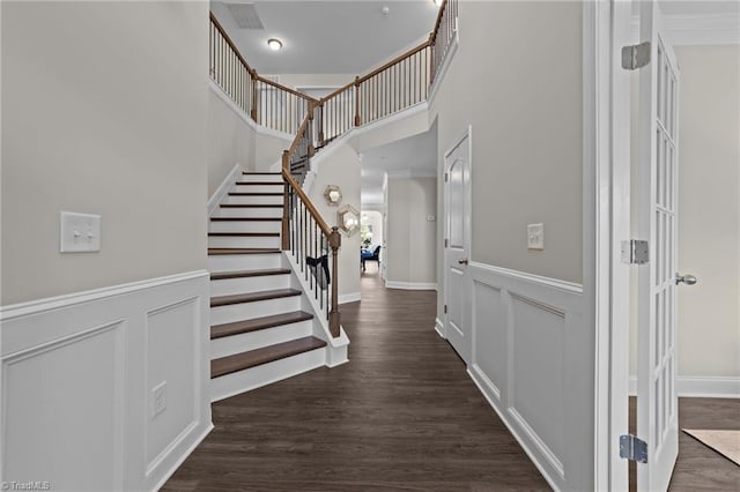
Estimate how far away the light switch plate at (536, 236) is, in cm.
166.7
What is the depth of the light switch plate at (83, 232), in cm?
105.9
